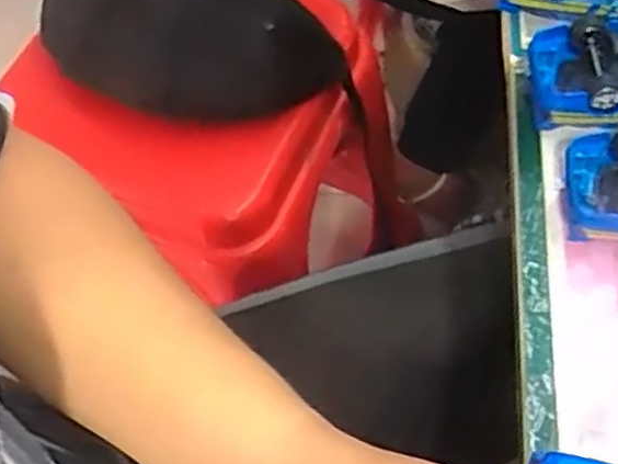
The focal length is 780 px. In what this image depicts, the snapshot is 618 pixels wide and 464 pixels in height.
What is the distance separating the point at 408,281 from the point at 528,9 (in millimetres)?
185

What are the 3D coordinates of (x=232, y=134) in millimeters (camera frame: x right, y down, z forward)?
(-61, -80, 660)

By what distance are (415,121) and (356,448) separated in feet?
2.75

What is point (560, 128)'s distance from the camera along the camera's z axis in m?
0.42

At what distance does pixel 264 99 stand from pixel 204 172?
0.258 ft

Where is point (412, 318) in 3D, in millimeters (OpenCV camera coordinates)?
(66, 55, 487)

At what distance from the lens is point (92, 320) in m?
0.33

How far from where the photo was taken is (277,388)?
314mm

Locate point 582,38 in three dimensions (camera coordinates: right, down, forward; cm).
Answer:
(14.8, -10.4, 41.5)

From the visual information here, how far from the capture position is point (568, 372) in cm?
35.6

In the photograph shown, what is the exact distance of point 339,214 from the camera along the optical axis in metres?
1.26

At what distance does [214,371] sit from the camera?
316mm

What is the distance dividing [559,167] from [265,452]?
0.24 meters

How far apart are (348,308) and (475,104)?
54.8 centimetres

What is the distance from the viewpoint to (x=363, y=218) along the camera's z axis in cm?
124.8

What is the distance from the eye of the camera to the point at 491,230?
1.860 feet

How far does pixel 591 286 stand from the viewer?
14.85 inches

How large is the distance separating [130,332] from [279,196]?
0.36 m
